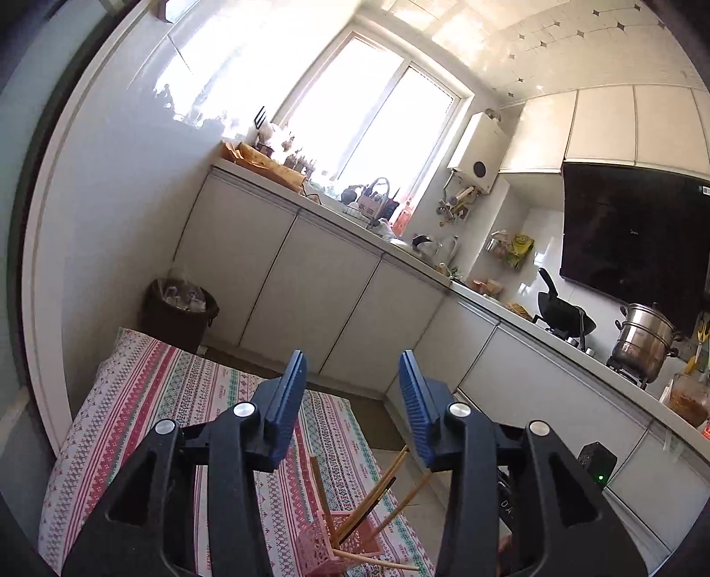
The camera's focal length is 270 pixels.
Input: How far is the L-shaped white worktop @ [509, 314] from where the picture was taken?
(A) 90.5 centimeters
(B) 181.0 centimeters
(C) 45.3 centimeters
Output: A
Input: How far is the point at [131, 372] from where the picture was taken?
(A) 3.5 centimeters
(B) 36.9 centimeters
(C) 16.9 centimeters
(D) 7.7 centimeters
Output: B
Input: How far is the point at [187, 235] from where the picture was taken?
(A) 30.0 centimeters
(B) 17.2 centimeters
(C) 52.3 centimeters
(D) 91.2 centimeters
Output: D
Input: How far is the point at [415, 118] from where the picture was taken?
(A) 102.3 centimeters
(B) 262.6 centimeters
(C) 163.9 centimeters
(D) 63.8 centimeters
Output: C
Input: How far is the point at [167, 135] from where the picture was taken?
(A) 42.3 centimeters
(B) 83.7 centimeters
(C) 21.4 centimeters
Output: A
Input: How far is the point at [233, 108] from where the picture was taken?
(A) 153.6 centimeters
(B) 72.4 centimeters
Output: B
